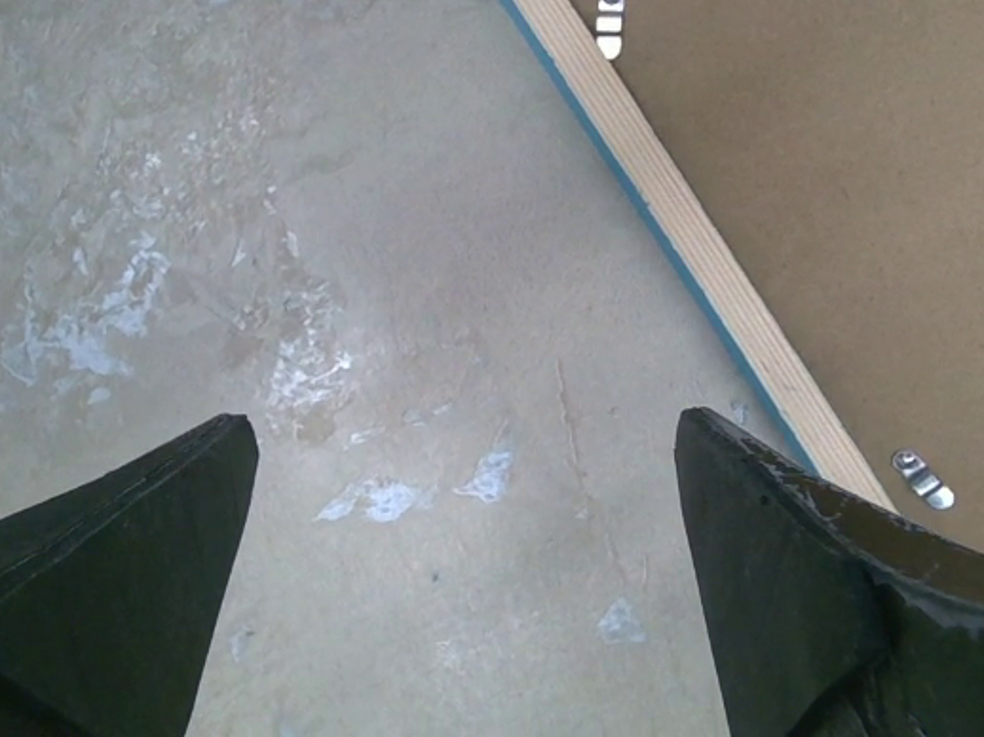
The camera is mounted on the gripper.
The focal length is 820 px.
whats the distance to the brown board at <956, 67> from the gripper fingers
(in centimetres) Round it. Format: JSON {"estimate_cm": 22}
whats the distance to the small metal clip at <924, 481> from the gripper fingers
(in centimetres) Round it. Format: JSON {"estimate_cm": 20}
